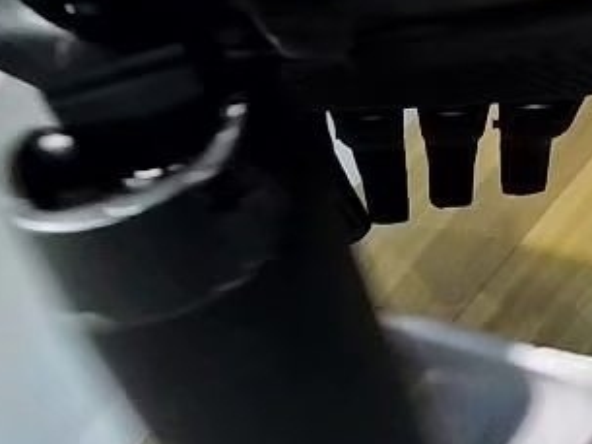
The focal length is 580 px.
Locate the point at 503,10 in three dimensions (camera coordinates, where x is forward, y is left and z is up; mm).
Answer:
(51, -19, 19)

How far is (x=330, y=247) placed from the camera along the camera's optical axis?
63mm

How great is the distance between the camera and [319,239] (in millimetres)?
62

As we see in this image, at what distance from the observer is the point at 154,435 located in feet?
0.233

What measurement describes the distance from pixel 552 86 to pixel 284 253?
3.6 cm

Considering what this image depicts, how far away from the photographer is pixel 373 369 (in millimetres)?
70

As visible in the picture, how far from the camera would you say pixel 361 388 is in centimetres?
6.9

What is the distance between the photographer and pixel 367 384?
0.070 meters

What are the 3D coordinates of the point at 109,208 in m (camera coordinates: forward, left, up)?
(0.055, 0.016, 0.001)

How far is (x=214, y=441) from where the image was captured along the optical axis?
0.068m

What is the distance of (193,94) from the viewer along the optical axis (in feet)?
0.186

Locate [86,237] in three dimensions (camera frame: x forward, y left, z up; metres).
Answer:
(0.055, 0.018, -0.001)

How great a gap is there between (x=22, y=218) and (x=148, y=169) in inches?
0.46

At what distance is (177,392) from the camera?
0.064m

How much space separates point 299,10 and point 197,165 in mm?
17

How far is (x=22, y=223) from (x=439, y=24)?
42 mm

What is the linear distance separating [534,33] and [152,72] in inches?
1.42
